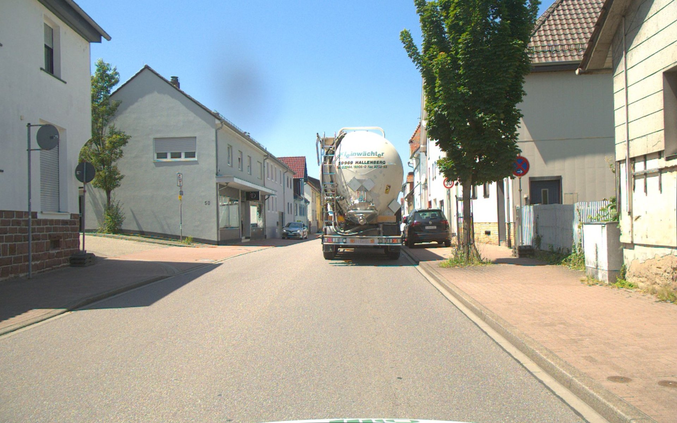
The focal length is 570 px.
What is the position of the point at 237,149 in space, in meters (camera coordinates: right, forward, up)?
(-6.98, 37.14, 3.61)

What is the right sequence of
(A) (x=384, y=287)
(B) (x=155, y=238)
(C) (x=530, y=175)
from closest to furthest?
(A) (x=384, y=287) < (C) (x=530, y=175) < (B) (x=155, y=238)

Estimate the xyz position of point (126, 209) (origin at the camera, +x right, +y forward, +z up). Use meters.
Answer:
(-12.18, 31.88, -0.05)

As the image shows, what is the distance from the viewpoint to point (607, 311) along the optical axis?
25.0ft

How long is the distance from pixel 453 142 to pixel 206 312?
882cm

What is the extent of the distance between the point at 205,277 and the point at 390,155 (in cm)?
603

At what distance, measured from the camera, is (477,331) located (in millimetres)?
7216

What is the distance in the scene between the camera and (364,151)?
635 inches

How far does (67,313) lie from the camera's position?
31.4 feet

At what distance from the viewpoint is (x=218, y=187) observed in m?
31.9

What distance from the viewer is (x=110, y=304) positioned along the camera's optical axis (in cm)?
1024

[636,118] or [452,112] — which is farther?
[452,112]

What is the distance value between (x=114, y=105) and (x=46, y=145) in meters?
19.7

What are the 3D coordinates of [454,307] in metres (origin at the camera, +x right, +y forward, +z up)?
(1.72, 8.86, -1.48)

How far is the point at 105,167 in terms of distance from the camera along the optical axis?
30.5 meters

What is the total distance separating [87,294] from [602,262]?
9835 millimetres

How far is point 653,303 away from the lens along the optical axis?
8061 mm

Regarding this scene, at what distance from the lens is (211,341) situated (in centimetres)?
681

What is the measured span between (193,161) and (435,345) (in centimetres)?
2737

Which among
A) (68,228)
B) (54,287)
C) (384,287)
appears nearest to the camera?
(384,287)

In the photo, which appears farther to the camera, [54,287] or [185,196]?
[185,196]

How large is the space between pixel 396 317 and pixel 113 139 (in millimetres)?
25376

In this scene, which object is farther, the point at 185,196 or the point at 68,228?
the point at 185,196
